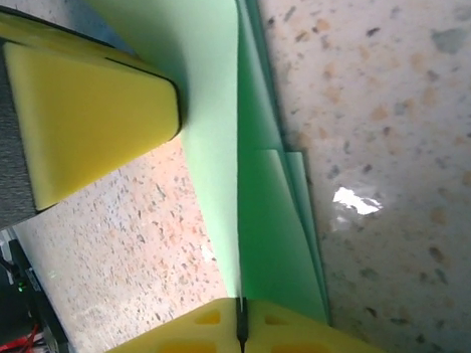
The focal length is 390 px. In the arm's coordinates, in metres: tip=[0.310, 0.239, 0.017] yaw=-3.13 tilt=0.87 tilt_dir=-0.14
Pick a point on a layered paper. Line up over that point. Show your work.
Layered paper: at (207, 59)
Where the gripper would land: (278, 300)
Error right in the picture ~ -0.021 m
Error up in the picture ~ 0.058 m
Picture right, in the arm's axes = (cos(yaw), sin(yaw)) = (cos(-3.13), sin(-3.13)) = (-1.000, -0.012)
Picture up, in the arm's axes = (-sin(yaw), cos(yaw)) = (0.012, -1.000)
Move = error right * picture right + error up * picture up = -0.021 * (-1.000, -0.012) + 0.058 * (0.012, -1.000) = (0.022, -0.058) m
Target = tip + move = (0.310, 0.239) + (0.022, -0.058) = (0.332, 0.181) m
Distance to move = sqrt(0.022**2 + (-0.058)**2) = 0.062 m
Lined up to begin with (within 0.02 m)? 0.062 >= 0.02, so no
